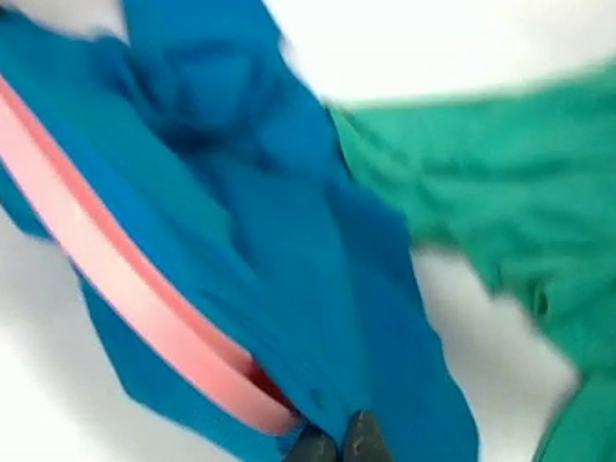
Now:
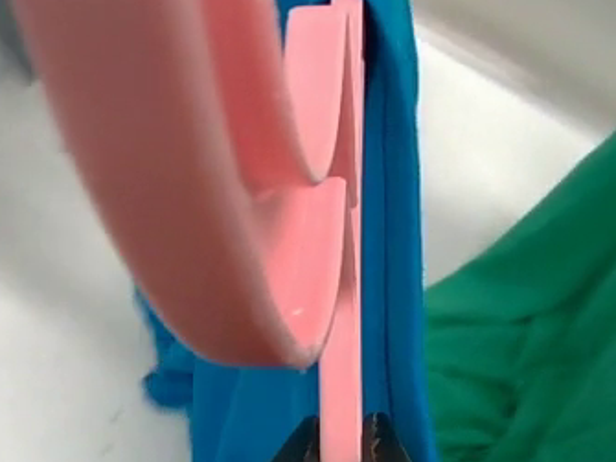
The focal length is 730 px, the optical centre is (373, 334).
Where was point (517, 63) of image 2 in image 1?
out of view
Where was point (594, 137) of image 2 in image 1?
out of view
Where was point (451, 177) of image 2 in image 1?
out of view
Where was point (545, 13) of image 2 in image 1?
out of view
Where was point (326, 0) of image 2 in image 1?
out of view
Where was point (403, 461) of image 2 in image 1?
on the gripper
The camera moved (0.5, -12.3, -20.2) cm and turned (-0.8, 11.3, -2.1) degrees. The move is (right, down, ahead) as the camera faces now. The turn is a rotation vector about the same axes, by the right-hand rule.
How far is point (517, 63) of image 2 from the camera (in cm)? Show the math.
Same point in image 1: out of view, so can't triangulate
Estimated depth ≈ 75.9 cm
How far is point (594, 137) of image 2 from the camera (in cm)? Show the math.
Same point in image 1: out of view, so can't triangulate
Estimated depth ≈ 74.1 cm
